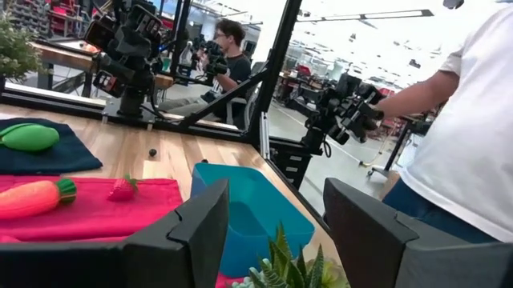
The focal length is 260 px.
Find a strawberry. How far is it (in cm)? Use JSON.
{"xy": [123, 191], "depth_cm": 38.7}
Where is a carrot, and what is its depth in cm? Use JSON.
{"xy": [33, 198], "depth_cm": 30.3}
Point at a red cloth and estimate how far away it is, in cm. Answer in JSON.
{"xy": [97, 219], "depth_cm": 33.2}
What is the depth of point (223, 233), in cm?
9.1
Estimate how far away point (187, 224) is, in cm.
6.6
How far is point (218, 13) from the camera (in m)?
3.76
